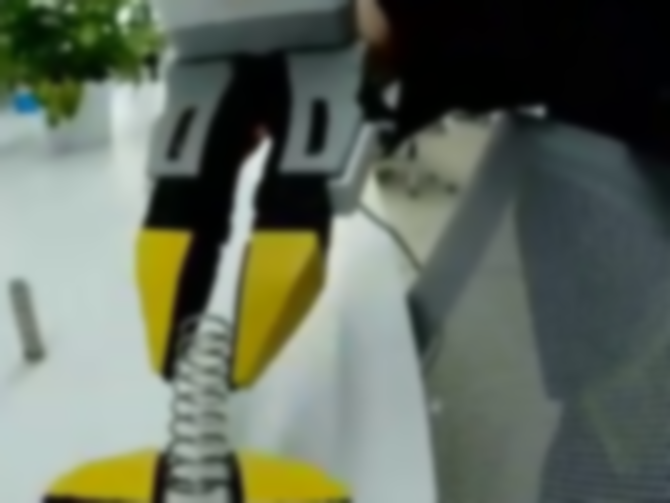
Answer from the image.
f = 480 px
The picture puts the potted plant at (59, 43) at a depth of 64.5 cm.
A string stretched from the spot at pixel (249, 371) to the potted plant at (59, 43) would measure 76.7 cm.
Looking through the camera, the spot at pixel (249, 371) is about 13.1 cm away.
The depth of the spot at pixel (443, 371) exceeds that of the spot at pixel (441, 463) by 6.9 cm.
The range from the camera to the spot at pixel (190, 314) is 14.3 cm.
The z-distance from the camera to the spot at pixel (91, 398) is 24.4 cm.
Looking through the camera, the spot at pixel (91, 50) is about 66.9 cm away.
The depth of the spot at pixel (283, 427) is 24.9 cm.
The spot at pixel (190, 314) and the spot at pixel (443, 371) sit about 22.6 cm from each other.
